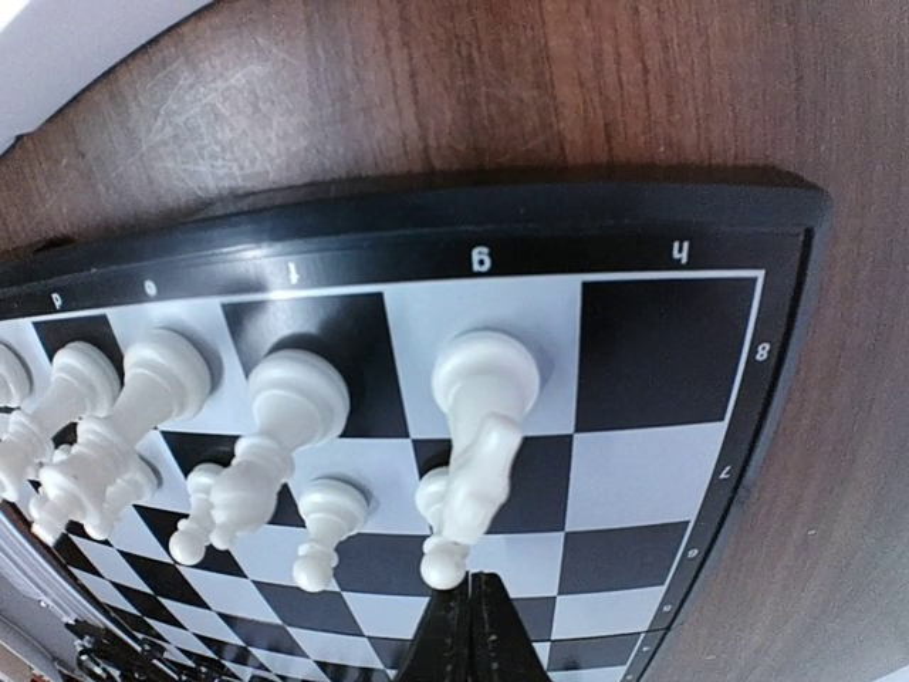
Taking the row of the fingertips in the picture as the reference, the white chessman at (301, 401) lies above it.
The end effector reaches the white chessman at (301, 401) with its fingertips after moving 29 mm left, 46 mm up and 5 mm forward.
